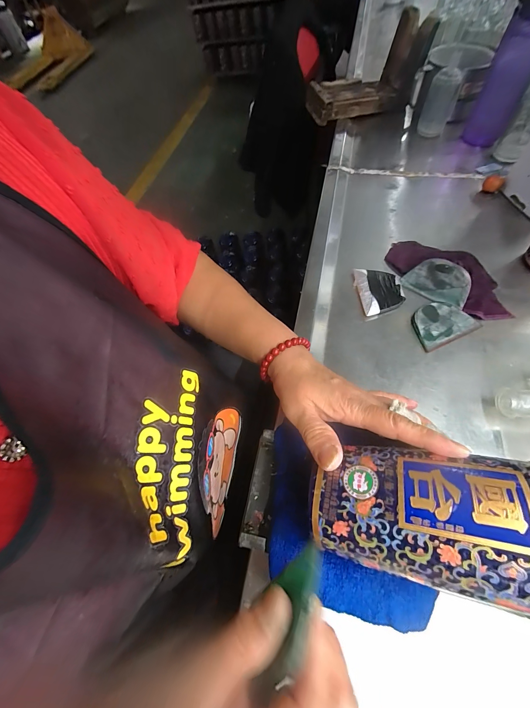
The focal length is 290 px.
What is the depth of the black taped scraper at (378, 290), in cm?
41.5
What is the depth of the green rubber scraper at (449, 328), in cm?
37.7
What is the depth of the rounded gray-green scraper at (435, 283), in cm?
39.8
